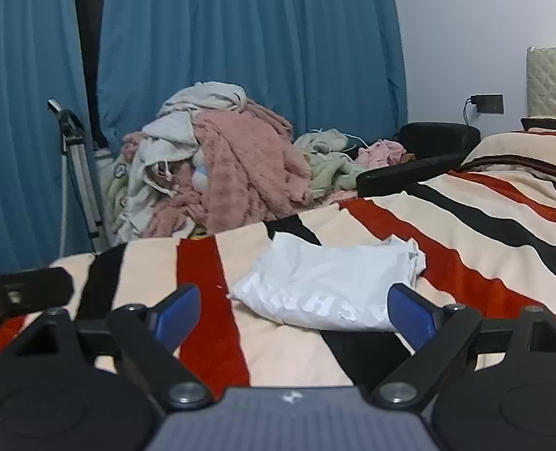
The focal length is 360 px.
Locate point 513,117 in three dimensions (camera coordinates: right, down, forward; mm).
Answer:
(1033, -466, 1284)

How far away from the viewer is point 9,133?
1.520 m

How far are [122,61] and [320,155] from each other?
1127mm

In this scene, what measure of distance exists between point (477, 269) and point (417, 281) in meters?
0.104

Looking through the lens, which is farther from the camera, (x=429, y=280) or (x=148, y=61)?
(x=148, y=61)

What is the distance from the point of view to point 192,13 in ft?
5.150

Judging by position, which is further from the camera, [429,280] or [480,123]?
[480,123]

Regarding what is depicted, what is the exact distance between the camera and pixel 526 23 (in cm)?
103.7

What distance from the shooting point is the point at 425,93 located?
5.557ft

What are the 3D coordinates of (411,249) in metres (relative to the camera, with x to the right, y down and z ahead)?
(0.216, 0.041, 0.558)

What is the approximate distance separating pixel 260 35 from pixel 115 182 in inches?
39.84

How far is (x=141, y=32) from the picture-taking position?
1.557 m

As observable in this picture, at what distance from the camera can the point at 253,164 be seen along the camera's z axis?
4.256 feet

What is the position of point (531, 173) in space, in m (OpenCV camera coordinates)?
(0.738, -0.144, 0.852)

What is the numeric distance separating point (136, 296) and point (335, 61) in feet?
5.179

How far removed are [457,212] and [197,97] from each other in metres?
1.157

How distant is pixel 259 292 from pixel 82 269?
41.4cm

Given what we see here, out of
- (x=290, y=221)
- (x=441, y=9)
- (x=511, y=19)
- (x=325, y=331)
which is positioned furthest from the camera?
(x=441, y=9)

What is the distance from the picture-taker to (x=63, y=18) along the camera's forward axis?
1454mm

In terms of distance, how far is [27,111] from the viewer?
1542mm

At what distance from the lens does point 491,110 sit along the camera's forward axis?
1372 millimetres

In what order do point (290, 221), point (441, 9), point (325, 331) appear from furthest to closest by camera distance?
1. point (441, 9)
2. point (290, 221)
3. point (325, 331)

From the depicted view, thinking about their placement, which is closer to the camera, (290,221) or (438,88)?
(290,221)
